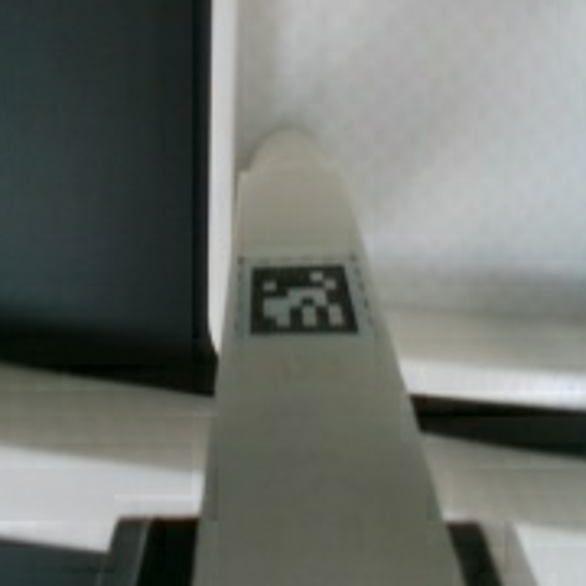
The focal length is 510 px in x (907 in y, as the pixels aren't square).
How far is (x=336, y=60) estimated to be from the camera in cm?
17.1

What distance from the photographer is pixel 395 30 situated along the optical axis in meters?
0.17

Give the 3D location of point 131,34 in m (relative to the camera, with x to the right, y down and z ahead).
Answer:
(-0.054, -0.048, 0.169)

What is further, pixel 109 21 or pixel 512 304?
pixel 512 304

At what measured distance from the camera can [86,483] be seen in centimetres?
17.1

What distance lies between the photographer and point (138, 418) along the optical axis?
0.599ft

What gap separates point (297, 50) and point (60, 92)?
0.08m

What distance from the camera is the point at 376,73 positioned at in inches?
6.80

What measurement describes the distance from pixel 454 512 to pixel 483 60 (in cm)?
8.7

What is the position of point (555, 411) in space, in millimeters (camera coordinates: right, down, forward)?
(102, 26, 205)

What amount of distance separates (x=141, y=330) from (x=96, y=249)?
2.4 centimetres

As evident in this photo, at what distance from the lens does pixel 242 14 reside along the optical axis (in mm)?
166

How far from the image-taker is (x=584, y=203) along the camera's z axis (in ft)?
0.61

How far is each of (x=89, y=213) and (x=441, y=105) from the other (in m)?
0.12

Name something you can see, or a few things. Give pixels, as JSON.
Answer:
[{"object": "leg", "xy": [304, 411]}]

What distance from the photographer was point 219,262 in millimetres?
156

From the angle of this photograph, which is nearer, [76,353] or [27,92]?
[27,92]
